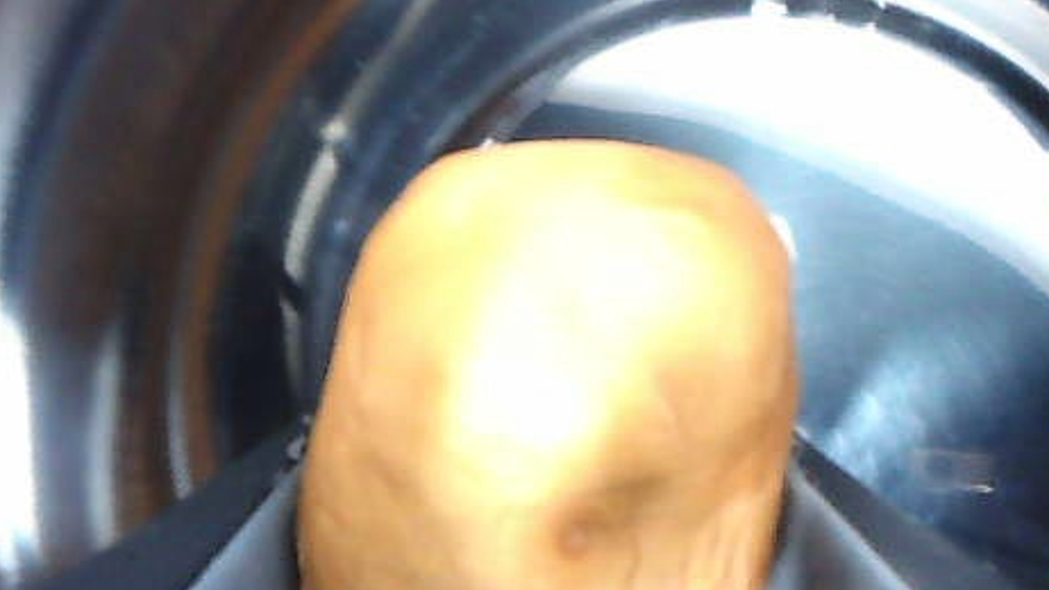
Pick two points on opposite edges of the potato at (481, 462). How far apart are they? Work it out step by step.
Actual size ≈ 4.9 cm
Edge pixels: (312, 436), (776, 510)
Size in the image = √((776 - 312)² + (510 - 436)²) = 470 px
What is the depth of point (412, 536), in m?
0.099
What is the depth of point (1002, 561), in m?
0.175
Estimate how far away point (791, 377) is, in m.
0.113
